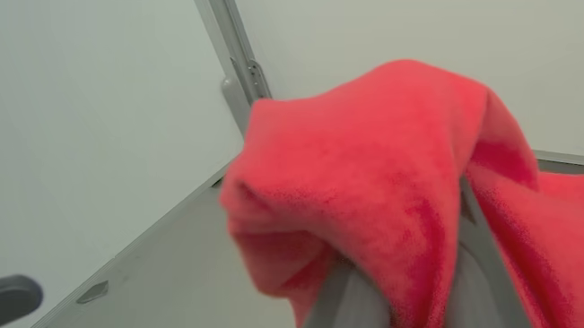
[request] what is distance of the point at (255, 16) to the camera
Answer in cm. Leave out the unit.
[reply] 97.6
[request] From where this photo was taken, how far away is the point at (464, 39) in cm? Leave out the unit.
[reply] 70.6
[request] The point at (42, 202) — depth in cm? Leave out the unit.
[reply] 77.1
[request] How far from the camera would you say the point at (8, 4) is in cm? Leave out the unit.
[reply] 67.4
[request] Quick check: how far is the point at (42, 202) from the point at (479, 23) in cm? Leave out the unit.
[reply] 74.0
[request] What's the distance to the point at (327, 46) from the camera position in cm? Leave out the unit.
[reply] 90.2
